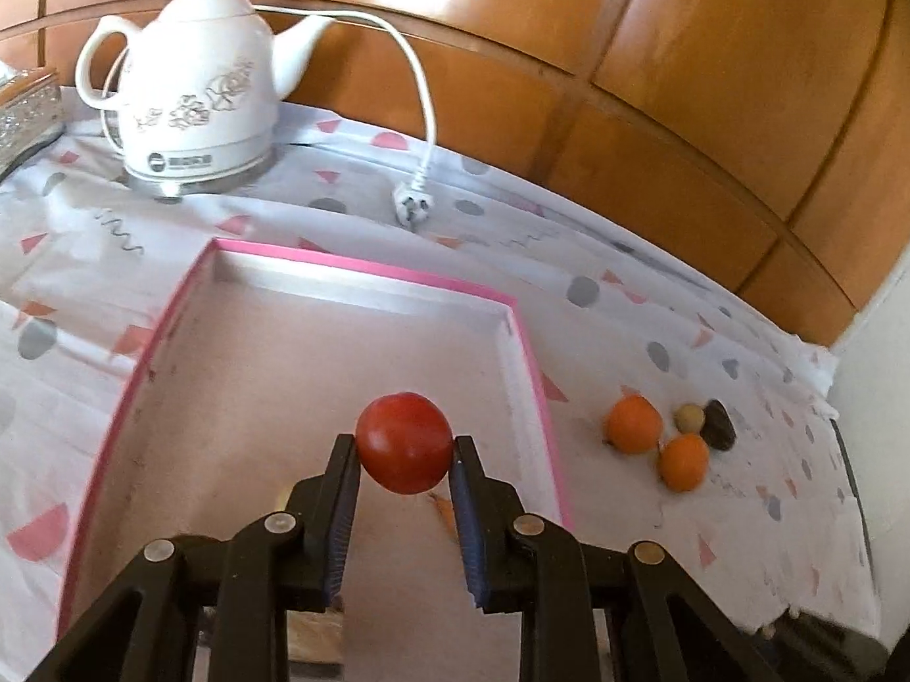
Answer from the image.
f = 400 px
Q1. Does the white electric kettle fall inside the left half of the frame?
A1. yes

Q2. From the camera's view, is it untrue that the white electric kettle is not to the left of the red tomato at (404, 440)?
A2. yes

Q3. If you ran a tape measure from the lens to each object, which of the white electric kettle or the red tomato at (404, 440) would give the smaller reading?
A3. the red tomato

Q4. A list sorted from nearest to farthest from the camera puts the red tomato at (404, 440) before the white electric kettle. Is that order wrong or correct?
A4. correct

